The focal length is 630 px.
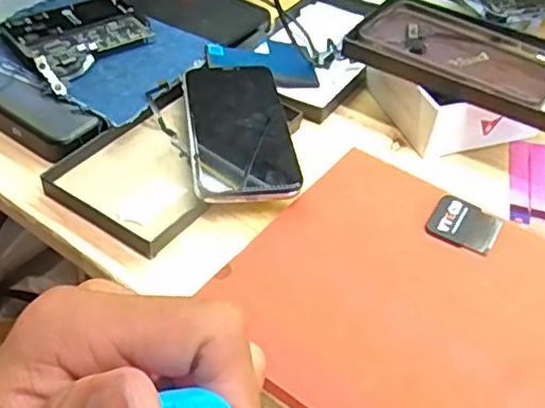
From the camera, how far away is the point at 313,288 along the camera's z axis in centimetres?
37.0

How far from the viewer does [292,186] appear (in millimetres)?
410

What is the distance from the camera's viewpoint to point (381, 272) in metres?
0.385

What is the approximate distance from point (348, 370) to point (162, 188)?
0.585 ft

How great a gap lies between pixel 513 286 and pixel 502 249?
29mm

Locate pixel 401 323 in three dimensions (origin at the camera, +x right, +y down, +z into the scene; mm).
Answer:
(73, 68, 361)

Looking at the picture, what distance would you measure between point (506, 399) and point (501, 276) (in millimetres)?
83

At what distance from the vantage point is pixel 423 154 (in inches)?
18.45

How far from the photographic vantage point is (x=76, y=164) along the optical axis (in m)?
0.432

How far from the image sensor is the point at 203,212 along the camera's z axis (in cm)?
41.3

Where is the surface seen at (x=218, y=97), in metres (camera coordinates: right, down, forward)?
(-0.040, -0.078, 0.465)

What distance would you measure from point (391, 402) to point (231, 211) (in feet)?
0.520

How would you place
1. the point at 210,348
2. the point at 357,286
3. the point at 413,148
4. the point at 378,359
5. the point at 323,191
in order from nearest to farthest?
the point at 210,348 < the point at 378,359 < the point at 357,286 < the point at 323,191 < the point at 413,148

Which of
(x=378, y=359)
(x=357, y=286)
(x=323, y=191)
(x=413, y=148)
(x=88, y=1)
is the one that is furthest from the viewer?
(x=88, y=1)

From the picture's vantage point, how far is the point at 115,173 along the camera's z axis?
1.444ft

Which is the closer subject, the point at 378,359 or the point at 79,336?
the point at 79,336

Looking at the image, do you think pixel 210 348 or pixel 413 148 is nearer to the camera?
pixel 210 348

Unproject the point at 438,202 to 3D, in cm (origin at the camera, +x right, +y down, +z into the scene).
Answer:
(11.1, -0.1, 42.6)

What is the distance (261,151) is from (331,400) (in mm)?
175

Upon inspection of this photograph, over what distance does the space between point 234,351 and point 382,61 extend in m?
0.358

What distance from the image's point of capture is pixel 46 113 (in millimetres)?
450

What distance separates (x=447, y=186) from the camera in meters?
0.446

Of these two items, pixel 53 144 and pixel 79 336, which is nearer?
pixel 79 336
